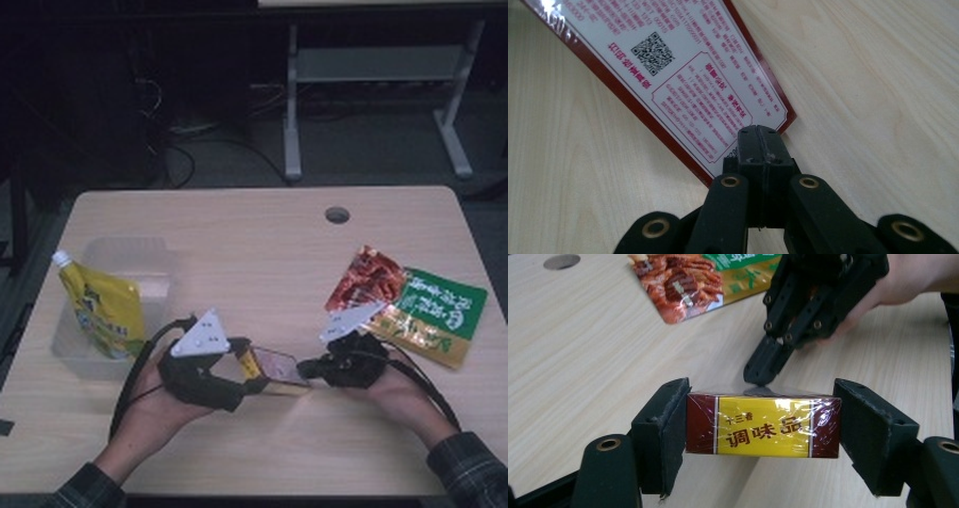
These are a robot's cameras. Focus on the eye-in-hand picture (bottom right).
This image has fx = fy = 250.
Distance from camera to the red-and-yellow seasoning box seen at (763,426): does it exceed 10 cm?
no
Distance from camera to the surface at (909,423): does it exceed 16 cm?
no
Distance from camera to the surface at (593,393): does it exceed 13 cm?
yes
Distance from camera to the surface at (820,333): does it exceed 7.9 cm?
yes
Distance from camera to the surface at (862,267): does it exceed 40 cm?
no
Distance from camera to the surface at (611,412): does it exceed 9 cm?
yes
